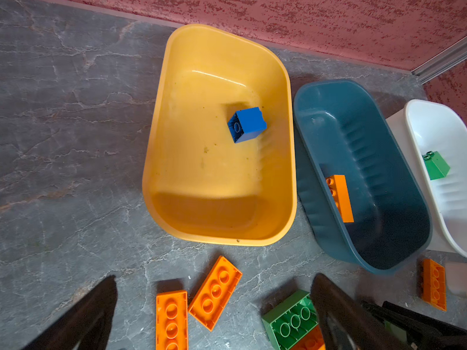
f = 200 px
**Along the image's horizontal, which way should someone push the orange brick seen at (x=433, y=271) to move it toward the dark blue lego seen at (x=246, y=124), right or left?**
Left.

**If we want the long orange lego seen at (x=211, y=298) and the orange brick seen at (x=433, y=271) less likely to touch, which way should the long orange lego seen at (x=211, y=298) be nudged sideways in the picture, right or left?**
Left.

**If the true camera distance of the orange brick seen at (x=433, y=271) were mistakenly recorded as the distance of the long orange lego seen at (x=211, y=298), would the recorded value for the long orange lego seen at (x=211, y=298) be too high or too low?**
Too high.

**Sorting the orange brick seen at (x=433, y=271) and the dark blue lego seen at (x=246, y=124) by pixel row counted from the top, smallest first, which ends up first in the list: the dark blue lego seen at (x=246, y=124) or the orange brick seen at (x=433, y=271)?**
The dark blue lego.

